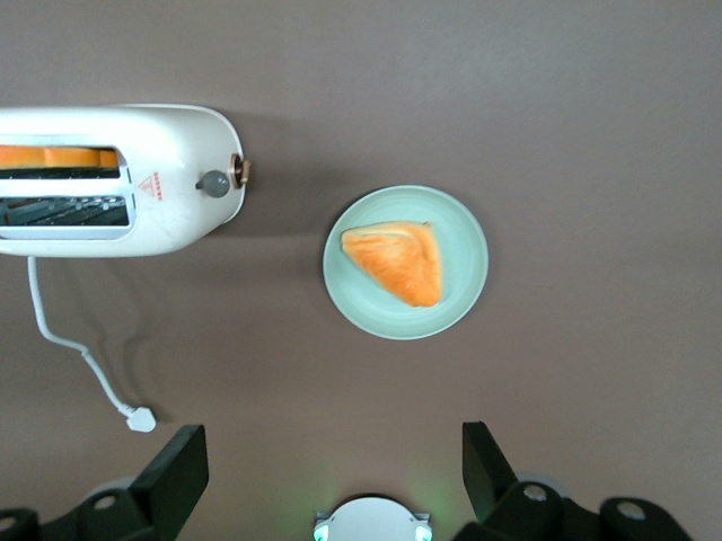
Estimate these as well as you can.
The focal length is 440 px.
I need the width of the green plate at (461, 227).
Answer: About 203 mm, judging by the image.
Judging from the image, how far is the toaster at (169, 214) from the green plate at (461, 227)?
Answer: Somewhere around 324 mm.
